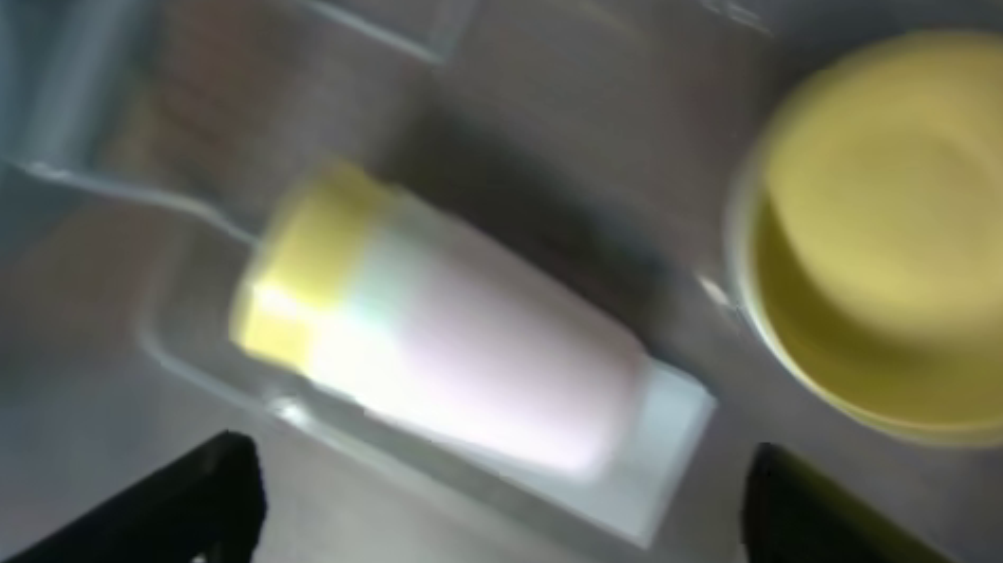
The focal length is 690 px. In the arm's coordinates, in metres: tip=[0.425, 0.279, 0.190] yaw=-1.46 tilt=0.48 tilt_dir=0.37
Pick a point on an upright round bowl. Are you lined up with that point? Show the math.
Upright round bowl: pixel (957, 238)
Where the gripper would land: (548, 359)
Offset right in the image ≈ 0.149 m
Offset up in the image ≈ 0.045 m
Image right, in the arm's axes = (cos(yaw), sin(yaw)) = (cos(-1.46), sin(-1.46)) = (0.111, -0.994)
Image up, in the arm's axes = (-sin(yaw), cos(yaw)) = (0.994, 0.111)
Move = offset right × image right + offset up × image up = 0.149 × (0.111, -0.994) + 0.045 × (0.994, 0.111) = (0.061, -0.143) m
New position = tip + move = (0.425, 0.279) + (0.061, -0.143) = (0.486, 0.136) m
Length of the move = √(0.061² + (-0.143)²) = 0.155 m
Lined up (within 0.02 m)? 0.155 ≥ 0.02, so no
